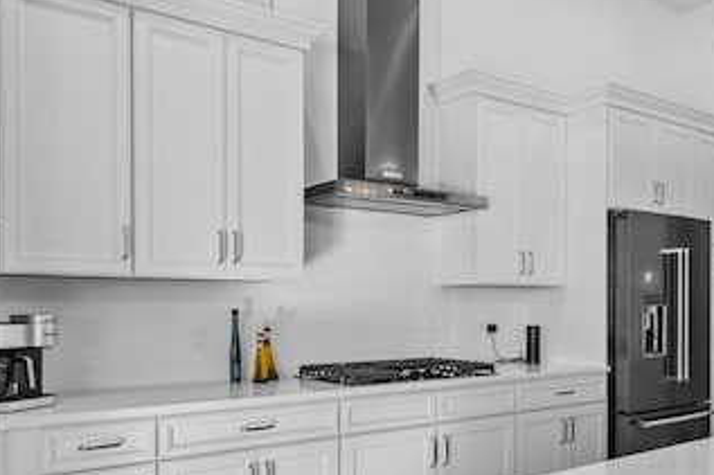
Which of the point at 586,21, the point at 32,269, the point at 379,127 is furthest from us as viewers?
the point at 586,21

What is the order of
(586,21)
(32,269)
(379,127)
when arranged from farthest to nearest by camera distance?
(586,21) → (379,127) → (32,269)

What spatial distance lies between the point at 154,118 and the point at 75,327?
2.83 ft

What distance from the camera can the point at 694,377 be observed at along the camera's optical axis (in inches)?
160

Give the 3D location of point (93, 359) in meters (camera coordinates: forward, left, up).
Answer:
(2.89, 1.03, -0.49)

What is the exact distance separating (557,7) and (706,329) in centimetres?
225

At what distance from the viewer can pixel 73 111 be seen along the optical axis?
2.63 metres

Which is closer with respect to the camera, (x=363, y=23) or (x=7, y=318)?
(x=7, y=318)

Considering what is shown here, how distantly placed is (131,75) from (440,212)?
1686 mm

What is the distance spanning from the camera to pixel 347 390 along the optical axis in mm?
2880

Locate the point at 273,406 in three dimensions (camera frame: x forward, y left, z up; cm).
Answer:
(269, 31, -64)

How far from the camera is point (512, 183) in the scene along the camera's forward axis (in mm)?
3858

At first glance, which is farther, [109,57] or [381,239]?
[381,239]

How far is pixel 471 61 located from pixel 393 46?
862mm

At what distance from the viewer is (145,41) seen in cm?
280

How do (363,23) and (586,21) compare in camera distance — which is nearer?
(363,23)

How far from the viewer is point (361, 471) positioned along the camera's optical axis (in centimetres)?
290

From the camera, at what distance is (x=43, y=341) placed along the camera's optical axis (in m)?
2.38

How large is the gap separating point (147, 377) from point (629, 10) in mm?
4185

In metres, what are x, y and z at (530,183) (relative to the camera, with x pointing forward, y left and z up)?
(3.94, -0.96, 0.29)

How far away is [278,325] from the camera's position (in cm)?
337

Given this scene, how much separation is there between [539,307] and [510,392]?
3.17ft

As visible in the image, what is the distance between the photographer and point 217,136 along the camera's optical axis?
9.66ft
